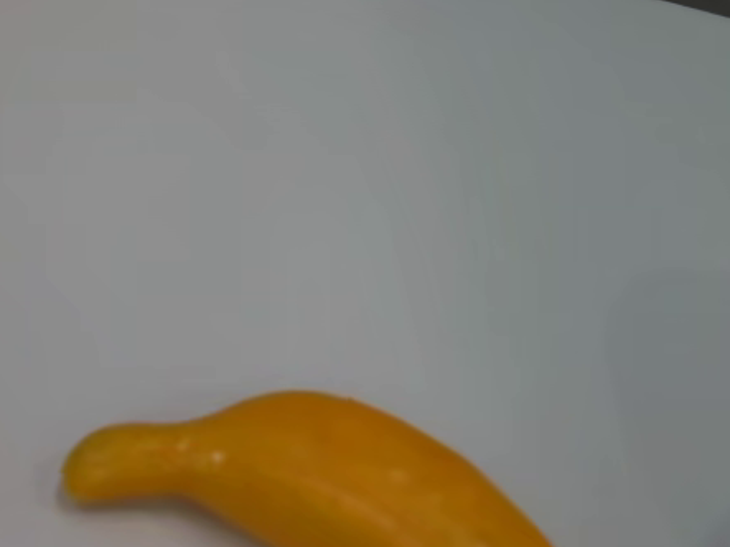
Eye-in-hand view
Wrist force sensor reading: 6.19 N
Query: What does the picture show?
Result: A yellow-orange banana, partly cut off by the bottom edge, lies on a plain pale grey surface.
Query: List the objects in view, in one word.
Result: Banana
Query: Which is closest to the camera between the point at column 671, row 416 and the point at column 226, row 526? Return JSON.
Result: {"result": "point at column 226, row 526"}
Query: Distance of the point at column 60, row 229 from the lens in millimetres? Return JSON.
Result: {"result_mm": 277}
Query: Which is nearer to us in this shot, the point at column 458, row 303 or the point at column 51, row 490? Return JSON.
Result: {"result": "point at column 51, row 490"}
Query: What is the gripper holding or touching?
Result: Nothing that can be seen
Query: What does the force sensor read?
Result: The wrist force sensor reads 6.19 N.
Query: What distance separates the banana at column 365, row 506 from the camera in millimetres? Return JSON.
Result: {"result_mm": 215}
